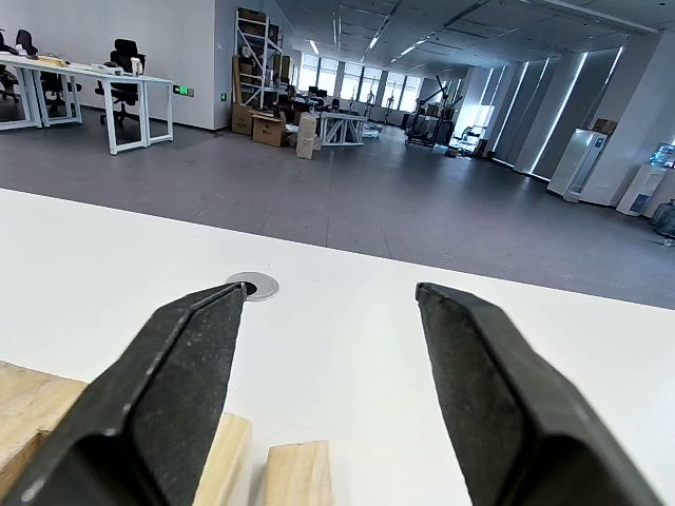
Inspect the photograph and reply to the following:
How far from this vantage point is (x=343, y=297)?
14.45 inches

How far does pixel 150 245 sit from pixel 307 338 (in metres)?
0.24

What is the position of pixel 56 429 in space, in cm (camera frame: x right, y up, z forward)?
(-4.2, -2.4, 4.8)

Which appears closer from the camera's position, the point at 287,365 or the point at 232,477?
the point at 232,477

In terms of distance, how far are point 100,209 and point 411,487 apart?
0.50 metres

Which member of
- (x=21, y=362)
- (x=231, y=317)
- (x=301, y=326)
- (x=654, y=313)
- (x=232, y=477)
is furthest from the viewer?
(x=654, y=313)

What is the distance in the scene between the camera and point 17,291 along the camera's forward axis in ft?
0.92

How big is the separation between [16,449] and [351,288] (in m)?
0.30

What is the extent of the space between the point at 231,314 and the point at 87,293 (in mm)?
284

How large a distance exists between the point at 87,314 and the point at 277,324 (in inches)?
6.29

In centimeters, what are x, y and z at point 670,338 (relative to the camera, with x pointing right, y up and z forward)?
(44.2, -8.6, 41.5)

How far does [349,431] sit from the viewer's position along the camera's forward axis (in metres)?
0.22

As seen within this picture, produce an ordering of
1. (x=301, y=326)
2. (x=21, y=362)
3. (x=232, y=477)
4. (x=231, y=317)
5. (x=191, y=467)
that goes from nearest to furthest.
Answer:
(x=191, y=467), (x=231, y=317), (x=232, y=477), (x=21, y=362), (x=301, y=326)

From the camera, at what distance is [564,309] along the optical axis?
1.424ft

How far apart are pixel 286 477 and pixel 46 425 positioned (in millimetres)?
127

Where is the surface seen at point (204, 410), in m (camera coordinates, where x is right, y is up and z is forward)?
(-0.029, -0.031, 0.073)

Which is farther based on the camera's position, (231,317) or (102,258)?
(102,258)

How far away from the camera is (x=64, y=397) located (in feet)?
0.59

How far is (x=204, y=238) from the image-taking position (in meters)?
0.43

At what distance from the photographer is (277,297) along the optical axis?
344mm

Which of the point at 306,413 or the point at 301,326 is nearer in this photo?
the point at 306,413

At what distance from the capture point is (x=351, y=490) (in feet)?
0.62

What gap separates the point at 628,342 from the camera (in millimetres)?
391
